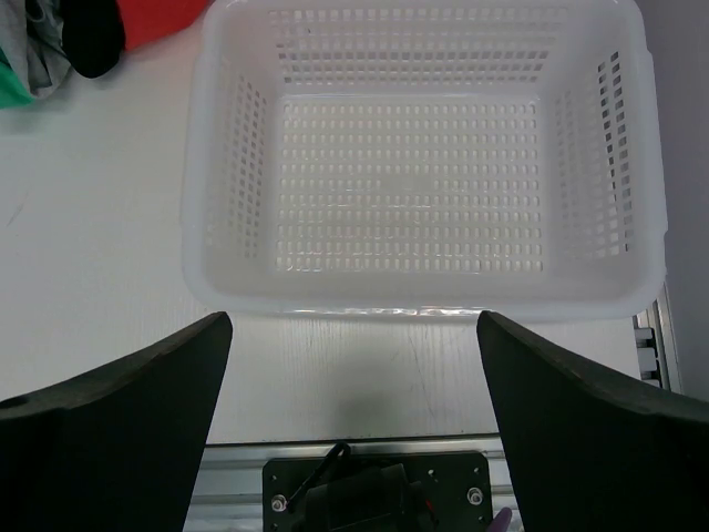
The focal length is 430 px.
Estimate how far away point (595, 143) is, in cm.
36.9
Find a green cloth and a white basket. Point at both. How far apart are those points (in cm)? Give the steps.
Green cloth: at (18, 94), depth ≈ 41.5 cm
White basket: at (410, 157), depth ≈ 43.4 cm
Gap across the image ≈ 38.6 cm
Depth gap = 43.4 − 41.5 = 1.9 cm
Total distance = √(gap across the image² + depth gap²) = √(38.6² + 1.9²) = 38.6 cm
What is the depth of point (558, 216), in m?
0.410
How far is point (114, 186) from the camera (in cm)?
44.1
